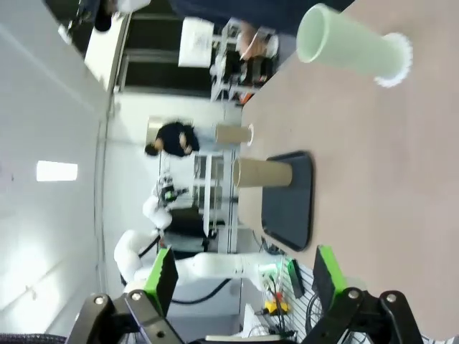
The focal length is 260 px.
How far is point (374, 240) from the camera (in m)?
0.39
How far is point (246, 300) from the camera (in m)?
4.20
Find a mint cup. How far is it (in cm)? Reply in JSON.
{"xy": [330, 39], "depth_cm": 27.2}
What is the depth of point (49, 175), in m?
2.35
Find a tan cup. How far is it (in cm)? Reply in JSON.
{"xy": [251, 172], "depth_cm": 67.7}
